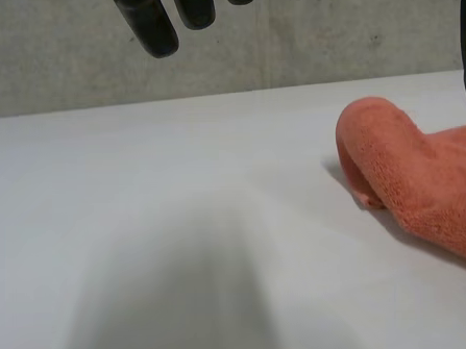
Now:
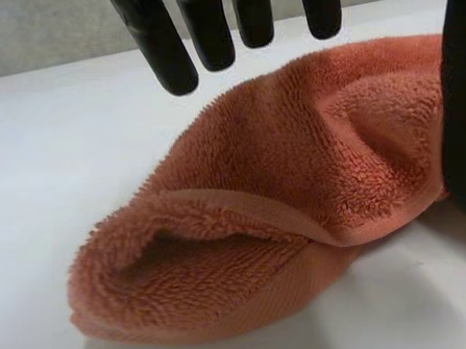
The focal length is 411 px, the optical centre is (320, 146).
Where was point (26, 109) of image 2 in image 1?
out of view
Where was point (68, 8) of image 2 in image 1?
[35, 65]
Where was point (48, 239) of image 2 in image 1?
out of view
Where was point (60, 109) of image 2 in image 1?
[2, 168]
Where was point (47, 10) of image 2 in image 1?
[14, 65]
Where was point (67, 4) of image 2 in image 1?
[35, 61]
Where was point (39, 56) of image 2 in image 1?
out of view
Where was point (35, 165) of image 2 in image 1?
out of view
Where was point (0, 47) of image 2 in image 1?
out of view
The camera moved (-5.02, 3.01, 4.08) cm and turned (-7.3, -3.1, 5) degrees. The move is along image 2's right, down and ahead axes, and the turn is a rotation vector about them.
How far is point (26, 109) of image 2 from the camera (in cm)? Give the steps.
Same point in image 1: out of view, so can't triangulate
Depth ≈ 40.0 cm
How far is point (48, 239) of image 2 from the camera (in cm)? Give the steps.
Same point in image 1: out of view, so can't triangulate
Depth ≈ 19.9 cm
